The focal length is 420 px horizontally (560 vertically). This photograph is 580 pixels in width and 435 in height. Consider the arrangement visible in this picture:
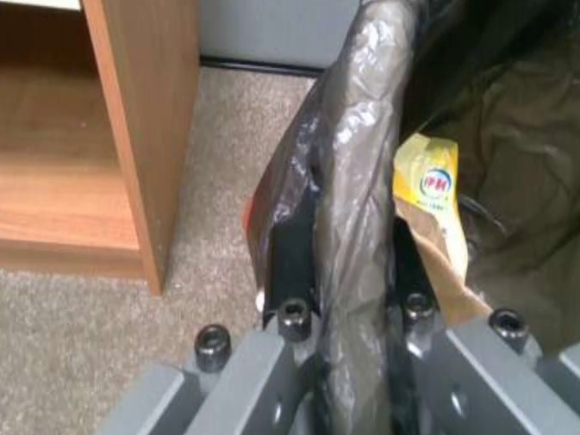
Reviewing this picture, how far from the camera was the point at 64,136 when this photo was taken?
0.437 m

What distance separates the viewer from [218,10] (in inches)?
21.89

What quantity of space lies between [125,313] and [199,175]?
0.489 ft

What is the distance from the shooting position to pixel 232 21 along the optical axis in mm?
566

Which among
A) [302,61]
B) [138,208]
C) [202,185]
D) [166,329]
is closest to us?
[138,208]

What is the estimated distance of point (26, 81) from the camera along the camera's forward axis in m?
0.468

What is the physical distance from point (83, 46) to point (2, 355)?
275mm

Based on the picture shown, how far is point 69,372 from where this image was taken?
0.390m

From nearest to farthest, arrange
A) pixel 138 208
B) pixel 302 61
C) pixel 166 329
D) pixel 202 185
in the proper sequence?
1. pixel 138 208
2. pixel 166 329
3. pixel 202 185
4. pixel 302 61

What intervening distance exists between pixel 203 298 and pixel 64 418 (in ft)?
0.467

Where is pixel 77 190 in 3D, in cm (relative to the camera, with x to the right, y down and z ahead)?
(-20.4, -1.9, 41.0)

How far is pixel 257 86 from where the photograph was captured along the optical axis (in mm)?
598

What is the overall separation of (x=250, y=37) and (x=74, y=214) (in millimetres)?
301

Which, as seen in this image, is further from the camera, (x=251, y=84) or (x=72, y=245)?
(x=251, y=84)

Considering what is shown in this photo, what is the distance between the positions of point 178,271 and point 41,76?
23.1cm

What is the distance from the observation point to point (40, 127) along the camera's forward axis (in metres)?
0.439

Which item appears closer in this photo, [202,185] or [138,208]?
[138,208]

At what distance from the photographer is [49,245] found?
1.271ft

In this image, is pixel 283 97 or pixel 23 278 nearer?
pixel 23 278

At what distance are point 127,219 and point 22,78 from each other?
198 millimetres

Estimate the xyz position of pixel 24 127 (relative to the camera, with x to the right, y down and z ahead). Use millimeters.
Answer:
(-275, -70, 438)

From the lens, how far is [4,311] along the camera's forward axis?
40.8 cm

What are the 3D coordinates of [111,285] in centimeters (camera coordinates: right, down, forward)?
(-18.3, 5.2, 44.0)
